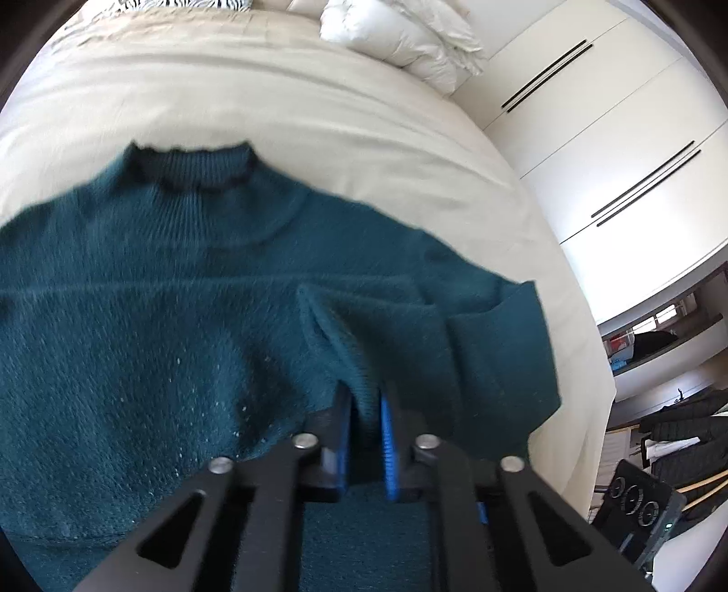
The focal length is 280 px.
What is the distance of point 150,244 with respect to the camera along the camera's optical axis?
118 millimetres

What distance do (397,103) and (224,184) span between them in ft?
1.64

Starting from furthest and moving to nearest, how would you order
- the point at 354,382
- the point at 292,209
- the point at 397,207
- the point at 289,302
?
the point at 397,207 → the point at 292,209 → the point at 289,302 → the point at 354,382

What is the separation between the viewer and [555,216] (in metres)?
1.19

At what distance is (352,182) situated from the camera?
24.9cm

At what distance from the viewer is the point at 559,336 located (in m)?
0.38

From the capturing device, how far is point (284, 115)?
9.52 inches

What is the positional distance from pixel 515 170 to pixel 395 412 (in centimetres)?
180.1

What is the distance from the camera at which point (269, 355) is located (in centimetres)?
13.2

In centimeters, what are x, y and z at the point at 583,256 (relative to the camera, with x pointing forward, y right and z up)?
(109.4, 117.5, 30.7)

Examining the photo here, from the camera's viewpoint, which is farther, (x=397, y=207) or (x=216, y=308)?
(x=397, y=207)

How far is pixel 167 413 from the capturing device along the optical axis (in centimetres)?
9.4

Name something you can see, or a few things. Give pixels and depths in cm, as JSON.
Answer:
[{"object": "made bed", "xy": [318, 105], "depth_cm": 29.2}, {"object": "dark teal sweater", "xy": [181, 318], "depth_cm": 11.4}, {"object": "cream bedsheet", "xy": [272, 91], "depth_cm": 25.7}]

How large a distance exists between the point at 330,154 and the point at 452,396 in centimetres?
24.9

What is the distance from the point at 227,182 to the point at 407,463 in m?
0.19

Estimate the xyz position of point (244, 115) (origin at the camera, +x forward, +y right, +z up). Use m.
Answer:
(0.209, -0.118, 0.200)

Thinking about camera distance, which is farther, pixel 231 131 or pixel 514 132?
pixel 514 132

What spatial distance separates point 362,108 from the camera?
0.36m
